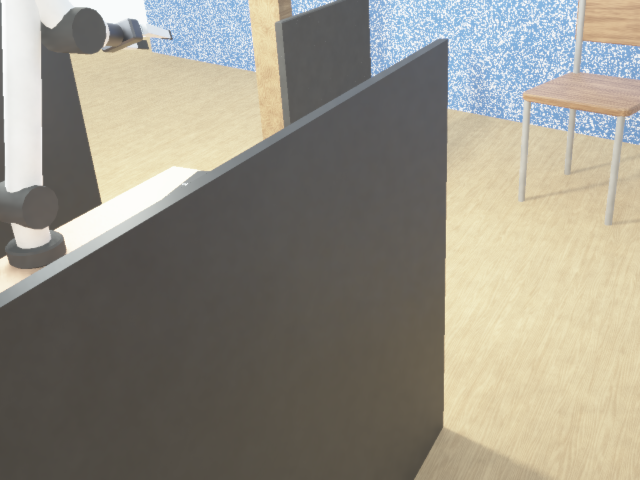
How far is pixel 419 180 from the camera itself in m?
1.385

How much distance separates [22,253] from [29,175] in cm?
15.2

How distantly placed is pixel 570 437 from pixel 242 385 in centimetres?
113.7

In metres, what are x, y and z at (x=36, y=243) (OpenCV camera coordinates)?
(-0.551, 0.007, 1.406)

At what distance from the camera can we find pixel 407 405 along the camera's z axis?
60.66 inches

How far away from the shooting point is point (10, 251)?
55.09 inches

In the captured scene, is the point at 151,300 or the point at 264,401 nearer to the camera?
the point at 151,300

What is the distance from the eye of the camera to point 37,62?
1335 millimetres

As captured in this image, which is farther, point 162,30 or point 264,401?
point 162,30

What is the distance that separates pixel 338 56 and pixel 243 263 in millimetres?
2323

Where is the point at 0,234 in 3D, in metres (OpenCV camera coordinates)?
(-0.797, -0.014, 1.803)

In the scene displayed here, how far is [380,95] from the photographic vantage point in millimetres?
1161

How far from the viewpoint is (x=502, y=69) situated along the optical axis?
3.944 m

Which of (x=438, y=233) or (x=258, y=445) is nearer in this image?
(x=258, y=445)

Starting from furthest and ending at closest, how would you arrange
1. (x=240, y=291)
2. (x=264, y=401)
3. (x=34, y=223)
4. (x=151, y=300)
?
(x=34, y=223) → (x=264, y=401) → (x=240, y=291) → (x=151, y=300)

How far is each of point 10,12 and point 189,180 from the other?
501mm

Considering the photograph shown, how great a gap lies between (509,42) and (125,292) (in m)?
3.548

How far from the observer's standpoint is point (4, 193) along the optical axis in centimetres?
137.0

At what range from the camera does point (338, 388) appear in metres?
1.200

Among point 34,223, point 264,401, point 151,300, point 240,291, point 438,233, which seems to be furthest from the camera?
point 438,233

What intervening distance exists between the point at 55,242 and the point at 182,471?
2.414 feet

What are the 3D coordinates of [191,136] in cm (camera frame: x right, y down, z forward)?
(-73.6, -59.3, 414.0)

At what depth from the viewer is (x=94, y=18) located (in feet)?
4.455
